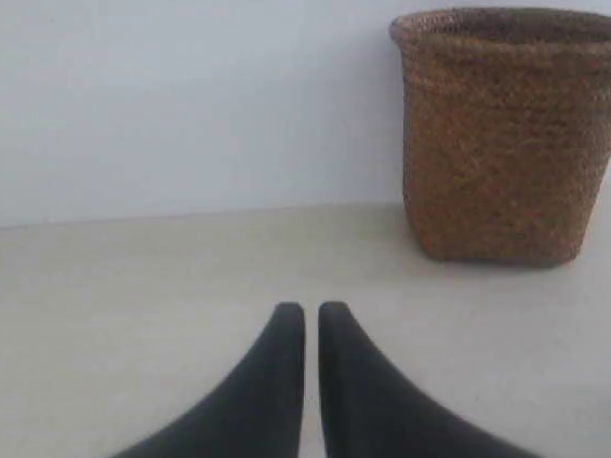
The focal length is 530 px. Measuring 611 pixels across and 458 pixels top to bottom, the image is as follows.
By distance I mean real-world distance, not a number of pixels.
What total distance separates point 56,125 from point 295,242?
30.0 cm

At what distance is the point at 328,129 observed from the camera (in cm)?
65.3

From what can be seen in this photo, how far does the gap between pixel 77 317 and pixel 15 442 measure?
0.464 feet

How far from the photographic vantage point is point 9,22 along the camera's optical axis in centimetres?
55.3

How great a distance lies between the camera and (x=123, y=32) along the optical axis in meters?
0.57

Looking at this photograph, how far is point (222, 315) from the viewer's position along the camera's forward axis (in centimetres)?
48.9

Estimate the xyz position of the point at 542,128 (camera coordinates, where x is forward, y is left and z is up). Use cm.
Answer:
(46.2, -20.6, 8.8)

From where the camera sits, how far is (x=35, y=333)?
47.1 cm

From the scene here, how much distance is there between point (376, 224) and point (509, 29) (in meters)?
0.27

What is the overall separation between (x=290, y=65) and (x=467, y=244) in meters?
0.28

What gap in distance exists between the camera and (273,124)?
2.102 ft

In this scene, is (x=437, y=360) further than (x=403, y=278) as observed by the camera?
No

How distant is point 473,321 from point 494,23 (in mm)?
352

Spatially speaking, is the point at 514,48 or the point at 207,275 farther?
the point at 207,275

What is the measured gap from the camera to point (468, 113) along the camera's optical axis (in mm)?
480

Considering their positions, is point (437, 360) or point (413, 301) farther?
point (413, 301)

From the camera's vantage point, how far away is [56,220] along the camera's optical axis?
66.4 centimetres

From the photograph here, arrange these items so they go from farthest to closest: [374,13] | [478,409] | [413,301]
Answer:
[374,13]
[413,301]
[478,409]

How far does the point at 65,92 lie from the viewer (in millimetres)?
591

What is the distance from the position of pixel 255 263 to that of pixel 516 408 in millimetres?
293

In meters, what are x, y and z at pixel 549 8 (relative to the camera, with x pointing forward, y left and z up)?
(0.622, -0.287, 0.260)

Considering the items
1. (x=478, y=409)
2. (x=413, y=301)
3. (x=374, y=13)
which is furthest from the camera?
(x=374, y=13)

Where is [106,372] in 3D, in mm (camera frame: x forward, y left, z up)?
(425, 156, -112)
